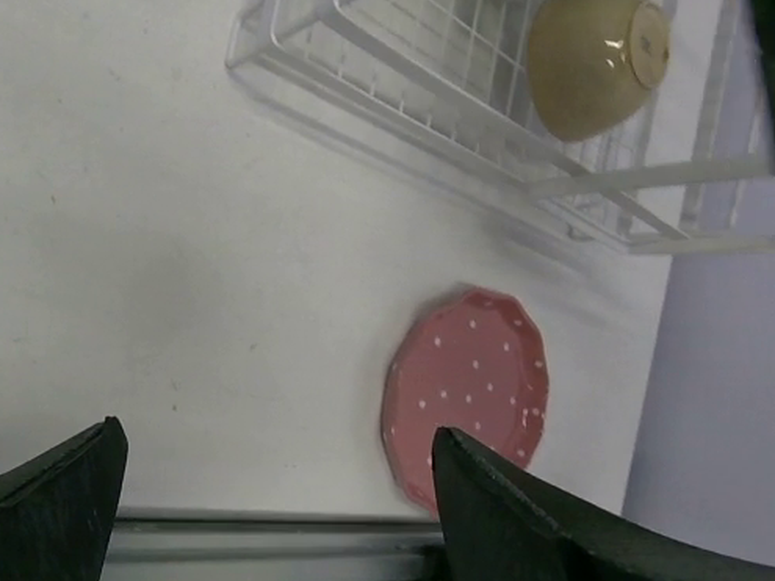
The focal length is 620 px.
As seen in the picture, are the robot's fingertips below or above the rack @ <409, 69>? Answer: In the picture, the robot's fingertips are below the rack @ <409, 69>.
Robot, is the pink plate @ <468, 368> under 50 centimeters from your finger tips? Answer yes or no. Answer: Yes.
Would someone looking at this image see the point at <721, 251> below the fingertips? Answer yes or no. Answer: No.
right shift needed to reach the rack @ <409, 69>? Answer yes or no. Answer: Yes.
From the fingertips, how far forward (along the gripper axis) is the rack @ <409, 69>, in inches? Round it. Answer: About 10 inches along the axis.
